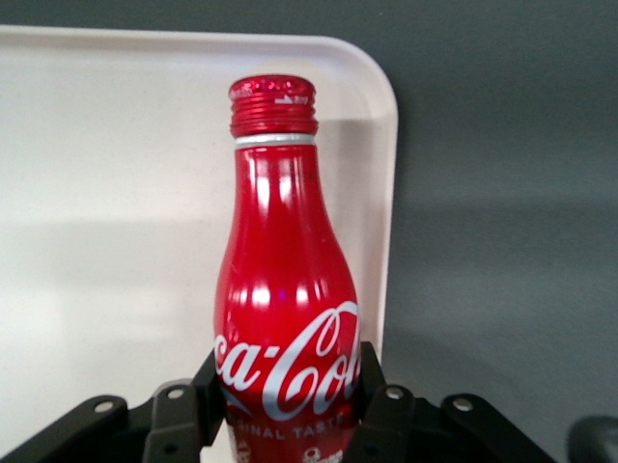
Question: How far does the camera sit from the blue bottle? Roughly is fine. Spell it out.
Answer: Not visible

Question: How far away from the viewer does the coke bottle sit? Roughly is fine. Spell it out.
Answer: Eleven centimetres

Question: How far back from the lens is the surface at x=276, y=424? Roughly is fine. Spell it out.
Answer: Twelve centimetres

